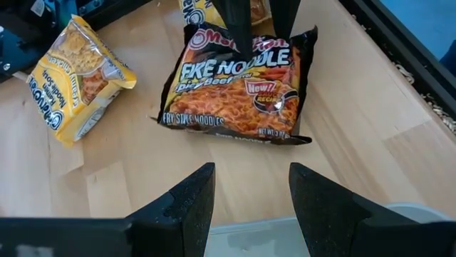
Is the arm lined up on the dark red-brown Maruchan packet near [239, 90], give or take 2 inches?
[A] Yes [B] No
[A]
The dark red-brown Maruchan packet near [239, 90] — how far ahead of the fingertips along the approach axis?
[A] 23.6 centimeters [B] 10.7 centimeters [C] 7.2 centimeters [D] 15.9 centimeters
[B]
